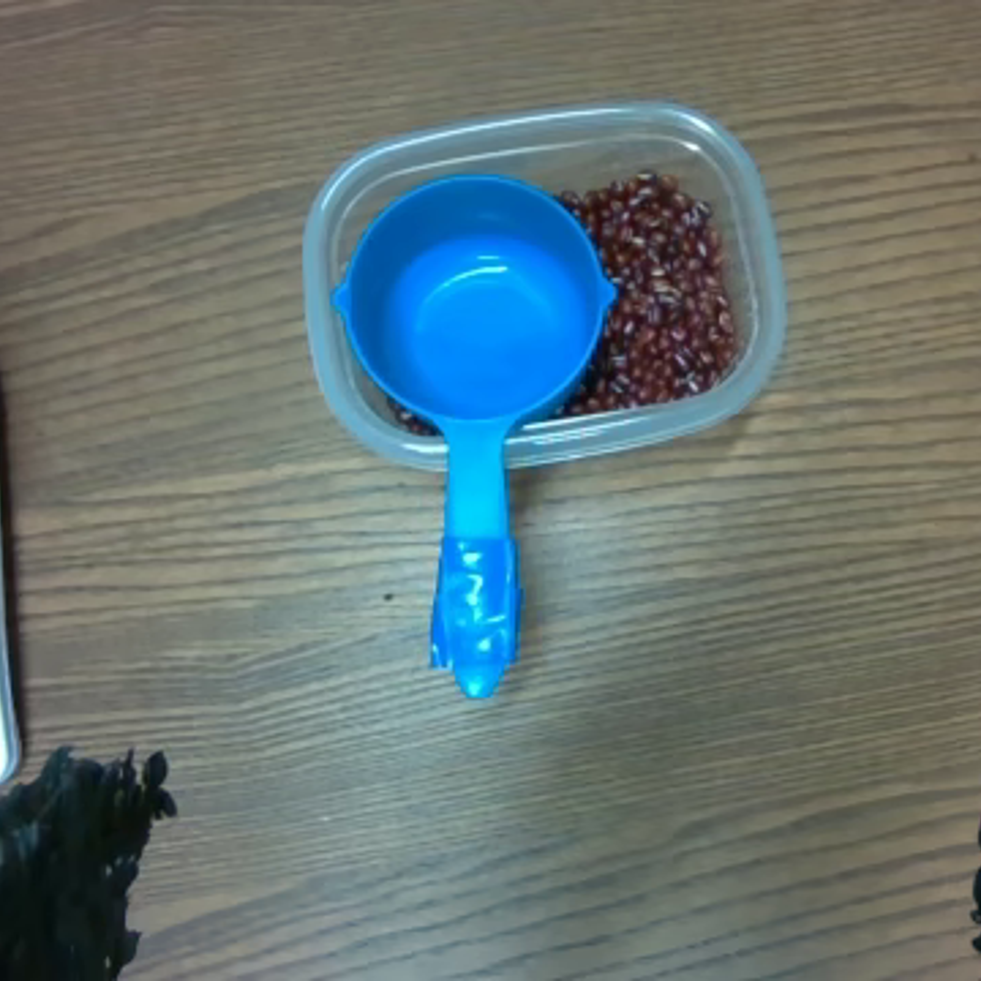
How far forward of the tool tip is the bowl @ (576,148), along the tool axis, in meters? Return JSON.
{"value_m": 0.262}

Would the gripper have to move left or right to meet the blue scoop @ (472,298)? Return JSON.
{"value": "left"}

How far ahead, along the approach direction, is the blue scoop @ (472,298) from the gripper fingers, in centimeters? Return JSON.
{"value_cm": 26.3}

